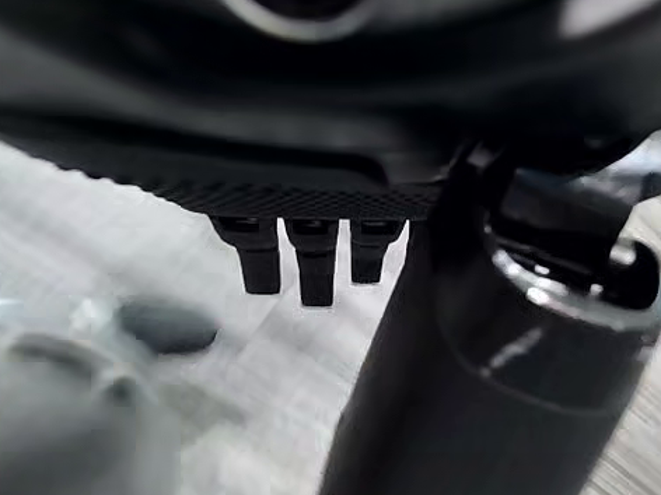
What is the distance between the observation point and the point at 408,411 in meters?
0.068

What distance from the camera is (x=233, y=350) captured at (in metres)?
0.582

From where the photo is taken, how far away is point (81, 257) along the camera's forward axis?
56.1 cm

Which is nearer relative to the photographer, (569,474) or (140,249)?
(569,474)

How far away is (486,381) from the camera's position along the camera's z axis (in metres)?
0.059

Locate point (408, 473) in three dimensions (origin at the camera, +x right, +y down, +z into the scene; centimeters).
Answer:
(1.3, 3.8, 6.9)

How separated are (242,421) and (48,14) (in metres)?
0.592

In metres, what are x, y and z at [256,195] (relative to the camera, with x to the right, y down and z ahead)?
(-0.013, -0.009, 0.080)

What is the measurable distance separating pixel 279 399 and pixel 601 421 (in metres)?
0.572

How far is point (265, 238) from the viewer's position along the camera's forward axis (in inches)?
5.59

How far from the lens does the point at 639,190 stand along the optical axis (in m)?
0.058

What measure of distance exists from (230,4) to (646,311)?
0.064m

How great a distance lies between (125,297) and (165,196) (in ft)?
1.737

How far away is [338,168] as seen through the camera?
2.59 inches

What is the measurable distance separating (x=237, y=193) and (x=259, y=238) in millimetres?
61

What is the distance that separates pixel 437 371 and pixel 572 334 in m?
0.020

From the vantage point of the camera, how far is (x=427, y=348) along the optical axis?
65 millimetres

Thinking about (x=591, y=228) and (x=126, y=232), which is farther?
(x=126, y=232)

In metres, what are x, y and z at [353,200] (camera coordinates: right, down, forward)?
(0.004, -0.009, 0.079)

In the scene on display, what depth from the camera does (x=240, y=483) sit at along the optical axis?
1.852 feet

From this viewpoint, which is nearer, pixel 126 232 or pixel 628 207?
pixel 628 207
